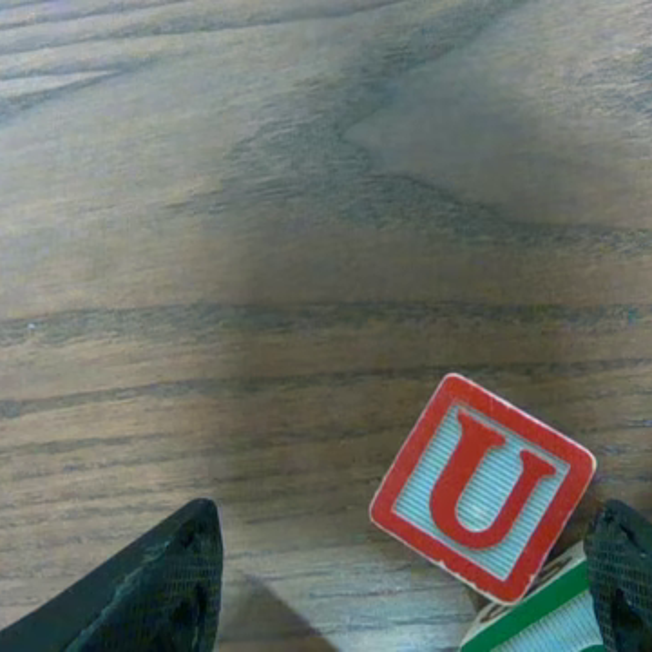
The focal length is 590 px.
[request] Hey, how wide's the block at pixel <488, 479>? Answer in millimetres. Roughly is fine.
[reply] 30 mm
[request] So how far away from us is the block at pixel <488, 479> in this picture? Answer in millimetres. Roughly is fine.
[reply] 101 mm
